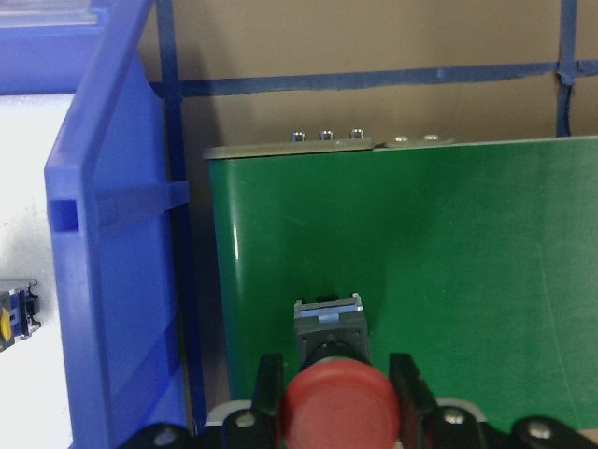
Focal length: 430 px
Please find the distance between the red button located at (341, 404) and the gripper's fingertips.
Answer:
The Euclidean distance from the gripper fingertips to the red button located at (341, 404) is 2.5 centimetres.
